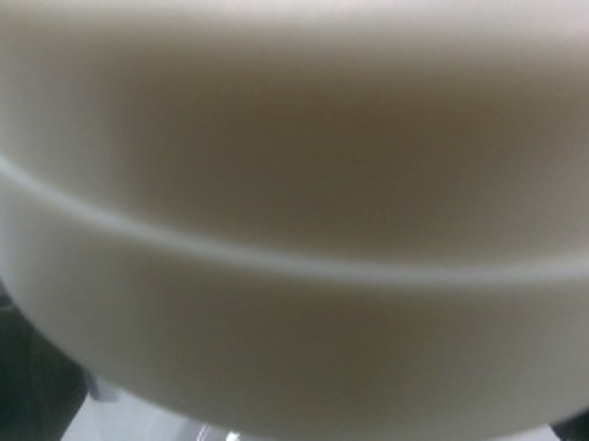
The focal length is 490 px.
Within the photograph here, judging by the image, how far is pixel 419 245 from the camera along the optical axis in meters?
0.054

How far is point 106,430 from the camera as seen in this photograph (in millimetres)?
127

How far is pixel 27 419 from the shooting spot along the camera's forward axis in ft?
0.233

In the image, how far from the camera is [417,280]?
5.4cm

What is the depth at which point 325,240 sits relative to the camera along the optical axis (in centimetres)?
5.3

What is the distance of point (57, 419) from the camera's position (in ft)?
0.245

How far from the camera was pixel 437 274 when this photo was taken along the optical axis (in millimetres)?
54

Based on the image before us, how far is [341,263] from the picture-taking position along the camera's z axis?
0.173 ft

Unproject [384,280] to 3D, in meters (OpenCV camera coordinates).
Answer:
(0.009, 0.006, 0.053)

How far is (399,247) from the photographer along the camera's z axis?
5.3 centimetres
